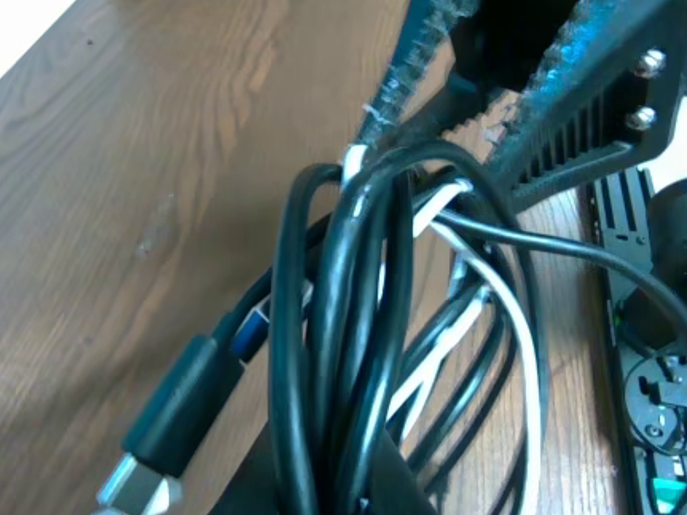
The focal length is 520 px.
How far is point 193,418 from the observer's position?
0.102m

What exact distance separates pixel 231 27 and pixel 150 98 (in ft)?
0.610

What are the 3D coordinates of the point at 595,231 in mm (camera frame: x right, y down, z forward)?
(247, -25, 516)

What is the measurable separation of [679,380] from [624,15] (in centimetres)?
35.8

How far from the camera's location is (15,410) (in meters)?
0.403

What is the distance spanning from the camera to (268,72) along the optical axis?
26.83 inches

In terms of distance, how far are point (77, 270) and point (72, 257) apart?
0.055 ft

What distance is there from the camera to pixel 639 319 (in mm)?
407

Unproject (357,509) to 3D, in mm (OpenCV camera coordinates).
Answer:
(2, 34, 70)

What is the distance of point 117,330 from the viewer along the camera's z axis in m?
0.448

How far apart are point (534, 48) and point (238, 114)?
49.0 cm

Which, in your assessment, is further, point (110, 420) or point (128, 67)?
point (128, 67)

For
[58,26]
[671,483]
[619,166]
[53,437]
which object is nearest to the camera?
[619,166]

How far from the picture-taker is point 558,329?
1.506 ft

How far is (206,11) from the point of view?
30.44 inches

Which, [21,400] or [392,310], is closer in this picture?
[392,310]

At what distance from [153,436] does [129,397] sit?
0.350m

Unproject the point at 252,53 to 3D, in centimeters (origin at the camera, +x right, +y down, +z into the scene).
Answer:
(-12.6, -28.1, 70.7)

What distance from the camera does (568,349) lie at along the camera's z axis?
1.464 feet

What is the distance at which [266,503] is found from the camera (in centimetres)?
6.3

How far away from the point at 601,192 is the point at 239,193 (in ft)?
1.220

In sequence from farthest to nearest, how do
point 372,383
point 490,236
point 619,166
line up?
point 619,166, point 490,236, point 372,383

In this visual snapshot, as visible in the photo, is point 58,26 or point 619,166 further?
point 58,26
